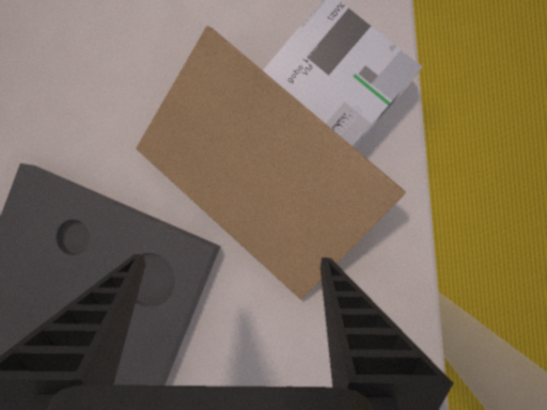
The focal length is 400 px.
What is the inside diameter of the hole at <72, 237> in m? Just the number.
0.021

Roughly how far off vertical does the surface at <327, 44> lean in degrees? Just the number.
90

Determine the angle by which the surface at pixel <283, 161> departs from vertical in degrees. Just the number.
72

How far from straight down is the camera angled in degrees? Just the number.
8

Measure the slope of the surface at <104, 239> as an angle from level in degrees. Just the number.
0

